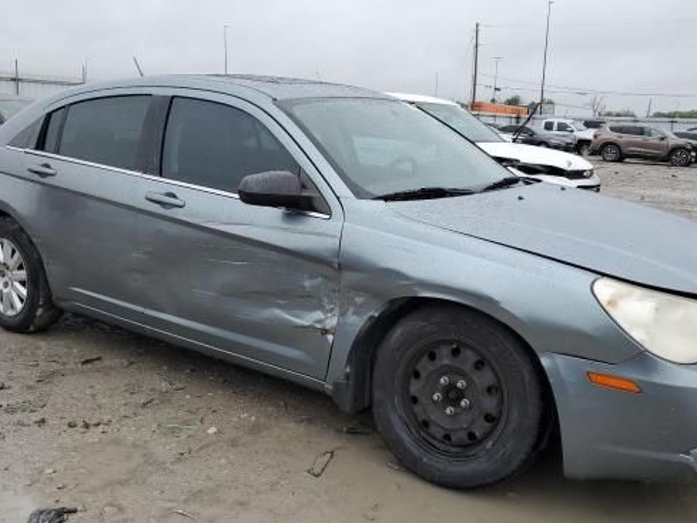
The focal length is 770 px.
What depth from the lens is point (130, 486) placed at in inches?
125

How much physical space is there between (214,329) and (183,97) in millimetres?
1256

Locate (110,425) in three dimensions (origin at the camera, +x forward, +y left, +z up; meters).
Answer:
(3.75, 1.16, -0.80)

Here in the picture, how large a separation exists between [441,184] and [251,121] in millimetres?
986

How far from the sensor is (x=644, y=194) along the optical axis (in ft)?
53.0

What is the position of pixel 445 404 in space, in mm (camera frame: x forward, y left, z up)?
(3134, -397, -583)

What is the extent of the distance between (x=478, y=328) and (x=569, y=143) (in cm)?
2997

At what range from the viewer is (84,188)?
429cm

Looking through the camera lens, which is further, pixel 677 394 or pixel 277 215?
pixel 277 215

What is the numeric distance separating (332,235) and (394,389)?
715 mm

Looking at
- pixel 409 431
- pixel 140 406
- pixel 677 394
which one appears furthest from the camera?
pixel 140 406

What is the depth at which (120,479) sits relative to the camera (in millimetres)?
3233

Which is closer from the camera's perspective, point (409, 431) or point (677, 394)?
point (677, 394)

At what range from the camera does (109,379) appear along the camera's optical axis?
4.32 meters

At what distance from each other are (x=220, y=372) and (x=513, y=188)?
1954mm

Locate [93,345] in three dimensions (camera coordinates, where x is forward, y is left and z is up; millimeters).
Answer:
(4863, 1606, -530)

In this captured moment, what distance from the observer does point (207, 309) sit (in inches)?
150

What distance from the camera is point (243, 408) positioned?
399cm

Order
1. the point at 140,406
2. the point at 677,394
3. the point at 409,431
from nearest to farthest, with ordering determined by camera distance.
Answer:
the point at 677,394
the point at 409,431
the point at 140,406

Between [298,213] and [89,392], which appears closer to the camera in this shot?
[298,213]

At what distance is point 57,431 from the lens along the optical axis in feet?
12.1

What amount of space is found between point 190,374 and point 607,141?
27714 millimetres

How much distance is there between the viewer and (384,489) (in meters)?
3.21
